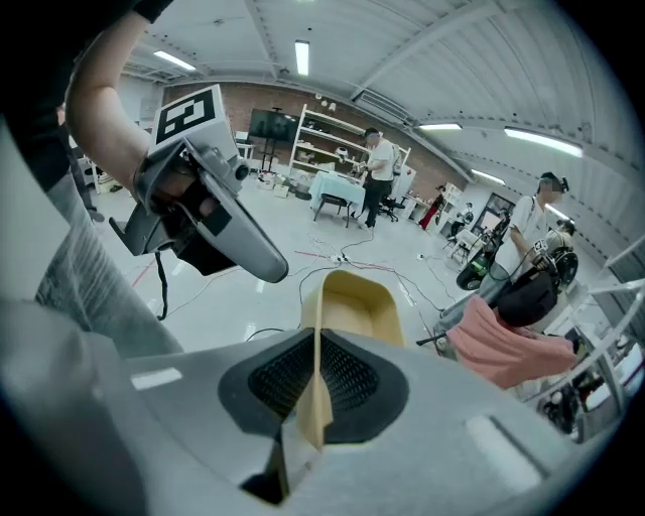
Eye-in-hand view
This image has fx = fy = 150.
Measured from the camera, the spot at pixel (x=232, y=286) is 0.97 metres away.
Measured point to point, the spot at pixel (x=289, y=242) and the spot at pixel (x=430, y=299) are 1.74 metres apart.
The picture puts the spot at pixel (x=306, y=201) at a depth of 2.82 metres.
